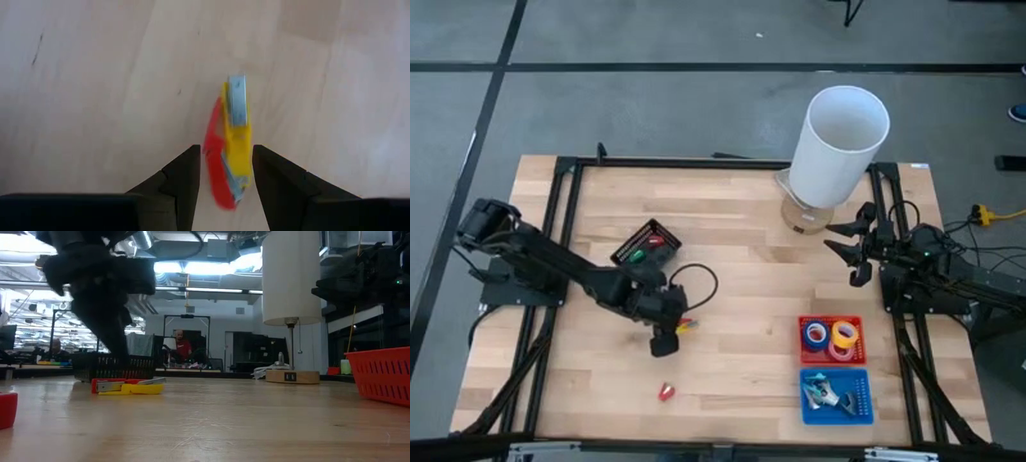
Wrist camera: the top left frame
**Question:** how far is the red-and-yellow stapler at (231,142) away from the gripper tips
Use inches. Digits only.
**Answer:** 1.2

